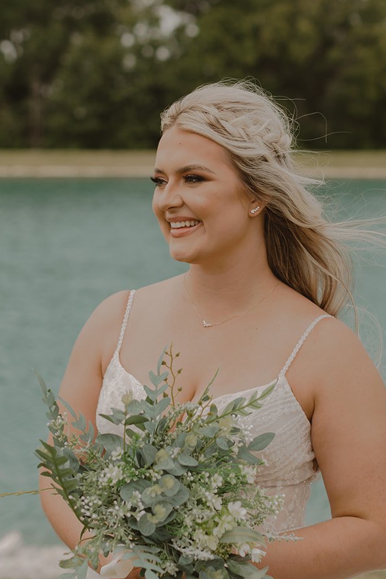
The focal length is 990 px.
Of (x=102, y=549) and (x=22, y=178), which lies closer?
(x=102, y=549)

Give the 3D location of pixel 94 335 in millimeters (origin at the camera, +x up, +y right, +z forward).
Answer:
(-117, -253, 2559)

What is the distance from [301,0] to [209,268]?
4935 cm

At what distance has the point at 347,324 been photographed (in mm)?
2606

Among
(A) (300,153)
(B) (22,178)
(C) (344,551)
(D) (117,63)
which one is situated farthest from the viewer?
(D) (117,63)

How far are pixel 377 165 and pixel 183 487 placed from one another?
1742 inches

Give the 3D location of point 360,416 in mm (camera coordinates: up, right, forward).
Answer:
(-285, 376, 2224)

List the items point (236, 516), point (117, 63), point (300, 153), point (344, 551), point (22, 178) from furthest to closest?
point (117, 63) → point (22, 178) → point (300, 153) → point (344, 551) → point (236, 516)

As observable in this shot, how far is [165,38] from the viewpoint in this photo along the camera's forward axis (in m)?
50.8

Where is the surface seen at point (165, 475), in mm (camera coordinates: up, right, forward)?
(-350, -51, 1877)

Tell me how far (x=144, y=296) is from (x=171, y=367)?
0.52m

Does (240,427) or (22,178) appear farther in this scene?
(22,178)

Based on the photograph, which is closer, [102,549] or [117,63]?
[102,549]

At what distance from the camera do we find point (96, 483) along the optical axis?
1929 millimetres

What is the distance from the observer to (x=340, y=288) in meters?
2.68

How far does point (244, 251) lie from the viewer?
2489 millimetres

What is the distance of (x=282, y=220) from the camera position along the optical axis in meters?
2.59

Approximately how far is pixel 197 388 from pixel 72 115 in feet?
165

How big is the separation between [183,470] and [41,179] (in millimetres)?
40094

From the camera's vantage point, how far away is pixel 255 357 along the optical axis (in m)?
2.34

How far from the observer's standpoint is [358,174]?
40917 millimetres

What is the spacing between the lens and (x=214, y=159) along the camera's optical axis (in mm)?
2371

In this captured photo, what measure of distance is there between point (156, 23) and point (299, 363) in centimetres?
4966
